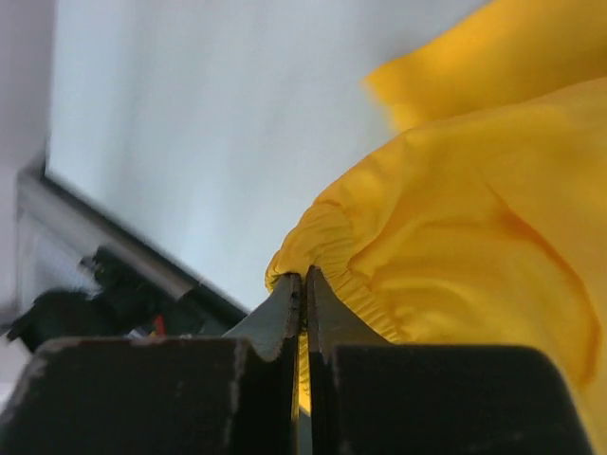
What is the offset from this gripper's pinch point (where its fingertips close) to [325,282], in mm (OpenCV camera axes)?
(7, 1, -25)

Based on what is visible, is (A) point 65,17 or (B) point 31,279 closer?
(A) point 65,17

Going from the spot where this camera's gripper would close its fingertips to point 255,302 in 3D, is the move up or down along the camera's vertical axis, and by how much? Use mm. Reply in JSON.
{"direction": "down", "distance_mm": 66}

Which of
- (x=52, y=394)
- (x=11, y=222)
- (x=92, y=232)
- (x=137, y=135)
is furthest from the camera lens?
(x=11, y=222)

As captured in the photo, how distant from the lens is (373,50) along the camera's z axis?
0.301 meters

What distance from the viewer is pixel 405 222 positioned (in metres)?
0.219

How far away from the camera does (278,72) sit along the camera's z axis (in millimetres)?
344

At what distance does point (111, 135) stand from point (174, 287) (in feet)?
0.692

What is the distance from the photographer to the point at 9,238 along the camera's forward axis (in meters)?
0.638

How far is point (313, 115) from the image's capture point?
13.31 inches

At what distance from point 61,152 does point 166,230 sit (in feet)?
0.722

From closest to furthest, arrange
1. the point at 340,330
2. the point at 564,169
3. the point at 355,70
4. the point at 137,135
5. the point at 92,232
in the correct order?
the point at 340,330 < the point at 564,169 < the point at 355,70 < the point at 137,135 < the point at 92,232

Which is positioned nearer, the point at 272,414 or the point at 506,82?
the point at 272,414

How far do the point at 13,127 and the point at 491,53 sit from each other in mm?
645

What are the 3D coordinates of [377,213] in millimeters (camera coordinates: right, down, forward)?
(36, -8, 191)

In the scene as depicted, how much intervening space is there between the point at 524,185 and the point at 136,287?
46.0cm

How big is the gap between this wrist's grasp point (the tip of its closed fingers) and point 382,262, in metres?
0.079

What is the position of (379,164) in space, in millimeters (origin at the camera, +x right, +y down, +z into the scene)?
(38, -34, 193)

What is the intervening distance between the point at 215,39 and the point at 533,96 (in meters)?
0.289

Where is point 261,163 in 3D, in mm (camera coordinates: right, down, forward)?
(-47, -67, 376)

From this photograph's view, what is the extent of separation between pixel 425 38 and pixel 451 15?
0.023m

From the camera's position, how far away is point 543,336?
22.0cm

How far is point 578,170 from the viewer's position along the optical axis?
216 millimetres

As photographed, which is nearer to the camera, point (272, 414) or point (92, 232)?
point (272, 414)

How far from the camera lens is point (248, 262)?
415 millimetres

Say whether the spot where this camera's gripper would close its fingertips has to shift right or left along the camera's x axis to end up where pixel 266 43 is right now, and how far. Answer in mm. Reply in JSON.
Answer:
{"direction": "left", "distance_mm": 37}

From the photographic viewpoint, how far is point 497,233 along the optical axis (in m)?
0.227
